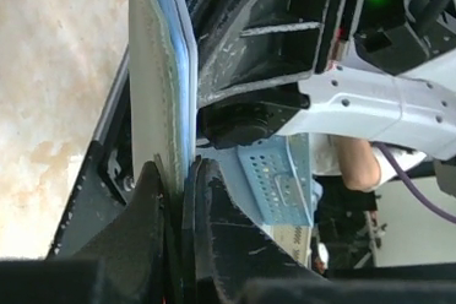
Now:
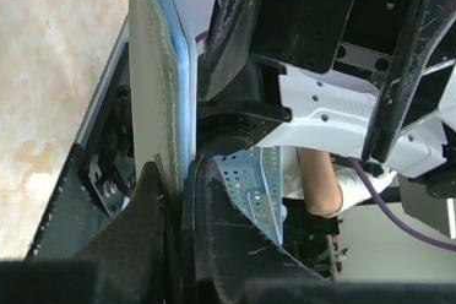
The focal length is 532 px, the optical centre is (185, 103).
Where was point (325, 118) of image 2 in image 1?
[346, 103]
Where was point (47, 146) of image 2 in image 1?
[63, 146]
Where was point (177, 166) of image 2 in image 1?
moved
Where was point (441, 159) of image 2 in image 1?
out of view
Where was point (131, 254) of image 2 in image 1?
on the gripper
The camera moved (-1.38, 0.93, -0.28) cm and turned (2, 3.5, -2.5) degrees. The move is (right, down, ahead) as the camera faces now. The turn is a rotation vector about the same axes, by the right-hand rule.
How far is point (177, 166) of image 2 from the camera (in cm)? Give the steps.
Same point in image 1: it moved, so can't triangulate
Estimated depth ~ 12.0 cm
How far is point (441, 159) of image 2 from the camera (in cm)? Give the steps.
Same point in image 1: out of view, so can't triangulate
Estimated depth ~ 51.1 cm
